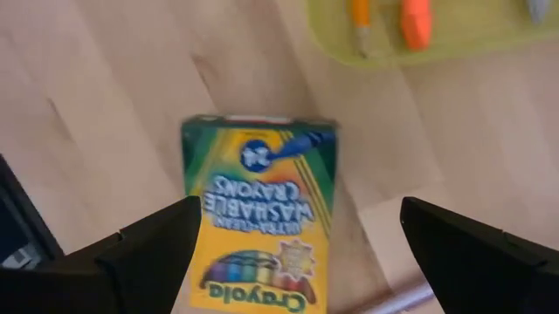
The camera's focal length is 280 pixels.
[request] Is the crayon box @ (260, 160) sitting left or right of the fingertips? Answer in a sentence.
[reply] Measured against the claw, the crayon box @ (260, 160) lies left.
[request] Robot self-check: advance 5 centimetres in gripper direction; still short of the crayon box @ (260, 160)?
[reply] No
